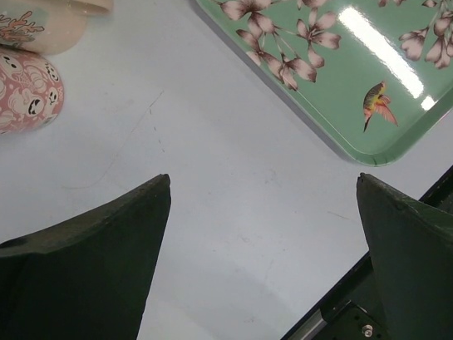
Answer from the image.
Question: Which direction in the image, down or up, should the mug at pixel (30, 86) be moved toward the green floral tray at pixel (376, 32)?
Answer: Up.

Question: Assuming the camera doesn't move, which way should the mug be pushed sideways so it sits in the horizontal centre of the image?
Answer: Right.

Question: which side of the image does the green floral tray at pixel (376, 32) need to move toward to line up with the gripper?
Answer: Left.

